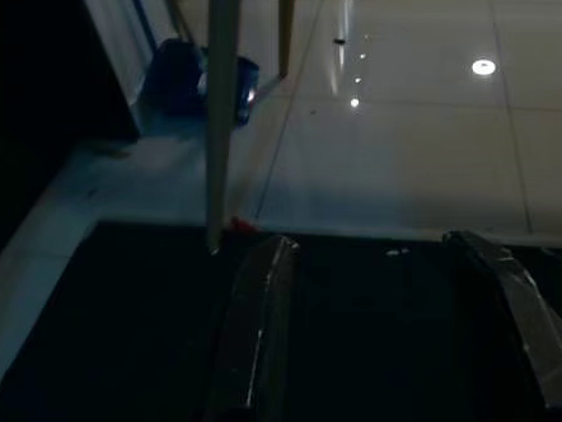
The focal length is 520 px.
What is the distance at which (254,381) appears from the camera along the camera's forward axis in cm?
7.8

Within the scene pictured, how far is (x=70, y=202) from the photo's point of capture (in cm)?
122.8

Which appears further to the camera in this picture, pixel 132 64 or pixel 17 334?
pixel 132 64

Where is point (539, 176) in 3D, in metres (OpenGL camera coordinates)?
(0.574, 0.077, -1.116)

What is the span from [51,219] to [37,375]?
36.5cm

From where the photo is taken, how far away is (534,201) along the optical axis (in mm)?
1072

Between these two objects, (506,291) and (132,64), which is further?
(132,64)

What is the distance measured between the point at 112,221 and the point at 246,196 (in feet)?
0.940

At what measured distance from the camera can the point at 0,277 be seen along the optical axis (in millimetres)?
1112

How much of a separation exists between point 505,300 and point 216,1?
0.738 metres

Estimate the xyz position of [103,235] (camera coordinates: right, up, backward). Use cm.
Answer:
(-36.7, -5.0, -114.8)

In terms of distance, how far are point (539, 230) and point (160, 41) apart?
1.032 meters

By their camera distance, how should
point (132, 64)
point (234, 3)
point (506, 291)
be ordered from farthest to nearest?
point (132, 64) → point (234, 3) → point (506, 291)

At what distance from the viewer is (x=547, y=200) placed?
107.0 centimetres

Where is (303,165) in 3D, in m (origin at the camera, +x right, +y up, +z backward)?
(0.054, 0.106, -1.226)

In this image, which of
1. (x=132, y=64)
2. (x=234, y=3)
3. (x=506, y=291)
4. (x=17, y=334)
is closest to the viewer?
(x=506, y=291)

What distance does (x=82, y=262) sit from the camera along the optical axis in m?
1.108

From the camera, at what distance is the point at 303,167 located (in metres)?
1.223

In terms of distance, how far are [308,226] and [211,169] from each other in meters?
0.260

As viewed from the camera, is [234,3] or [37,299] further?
[37,299]

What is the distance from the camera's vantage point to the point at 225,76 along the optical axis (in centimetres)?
82.5

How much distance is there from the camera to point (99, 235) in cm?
114.9

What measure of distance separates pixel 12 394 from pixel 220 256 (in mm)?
414
